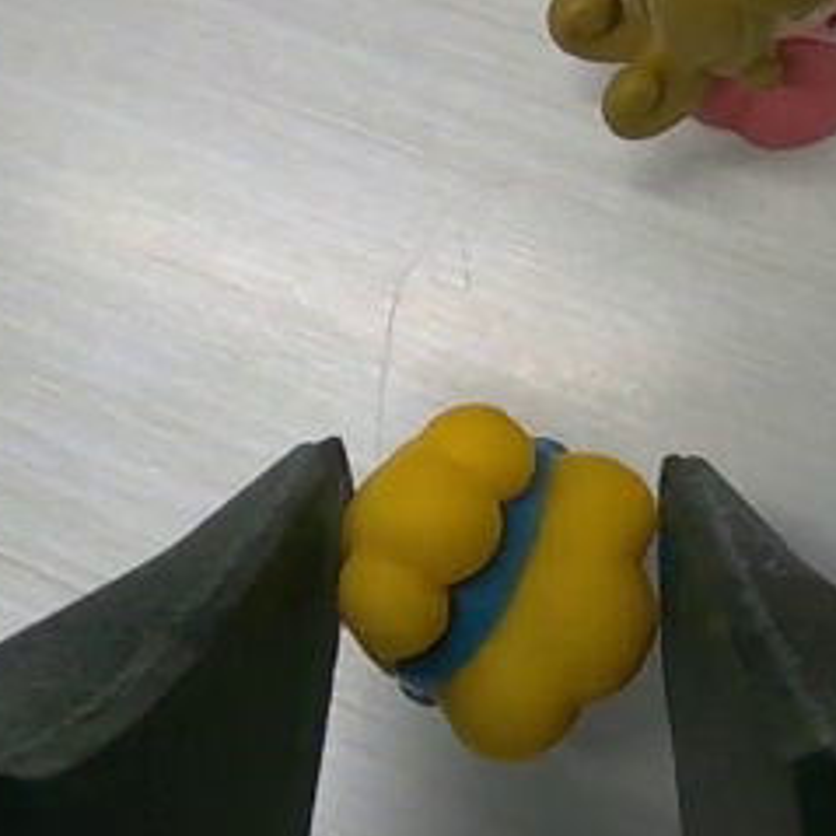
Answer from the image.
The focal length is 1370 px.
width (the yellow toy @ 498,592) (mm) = 30
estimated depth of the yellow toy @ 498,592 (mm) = 124
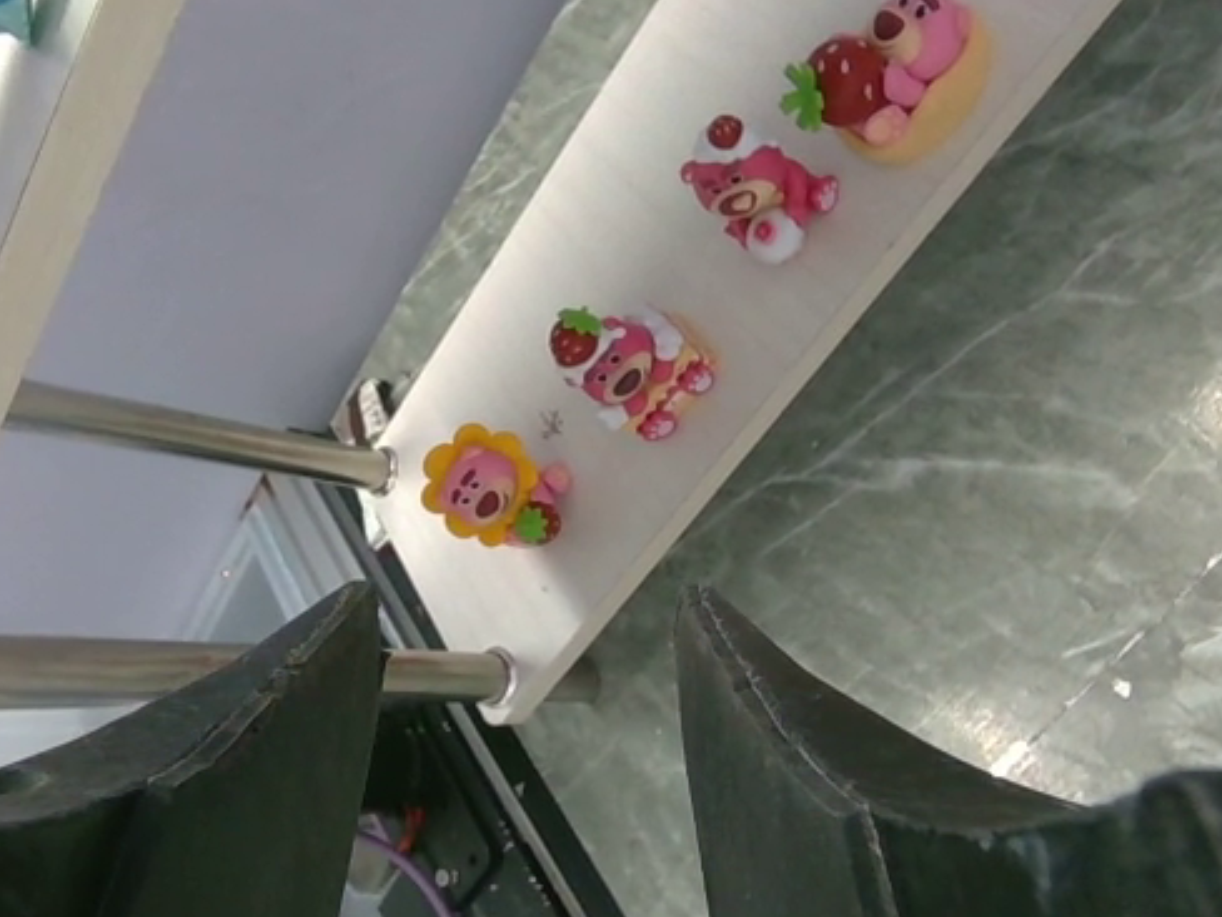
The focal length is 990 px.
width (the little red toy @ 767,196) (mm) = 55
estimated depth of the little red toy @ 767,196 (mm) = 384
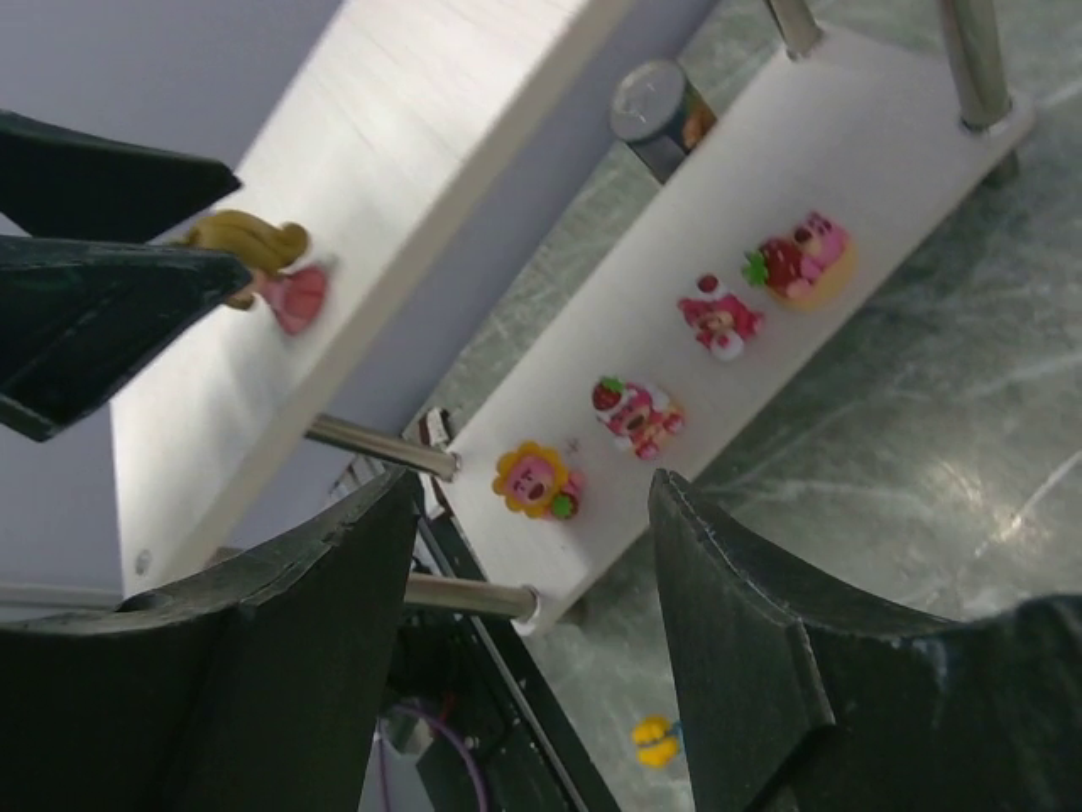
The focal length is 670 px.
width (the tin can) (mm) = 86
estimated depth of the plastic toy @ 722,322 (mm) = 442
